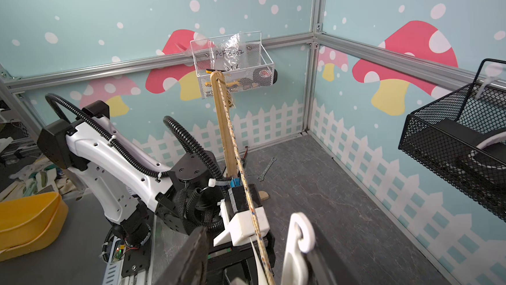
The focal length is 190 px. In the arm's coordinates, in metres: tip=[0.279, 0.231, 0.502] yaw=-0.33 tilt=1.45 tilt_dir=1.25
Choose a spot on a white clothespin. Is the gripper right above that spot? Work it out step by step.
White clothespin: pixel (295, 251)
Spot straight below the gripper: below the image
Gap right in the image ≈ 0.017 m
Gap up in the image ≈ -0.011 m (as if seen from straight overhead; perspective puts the point's pixel above the landing spot)
Image right, in the arm's axes = (cos(yaw), sin(yaw)) = (cos(-0.33), sin(-0.33)) = (0.946, -0.324)
Image up, in the arm's axes = (-sin(yaw), cos(yaw)) = (0.324, 0.946)
Move = gap right × image right + gap up × image up = 0.017 × (0.946, -0.324) + (-0.011) × (0.324, 0.946) = (0.013, -0.016) m
Goal = tip + move = (0.279, 0.231) + (0.013, -0.016) = (0.292, 0.215) m
Length of the move = √(0.013² + (-0.016)²) = 0.021 m
Lined up (within 0.02 m)? 0.021 ≥ 0.02, so no
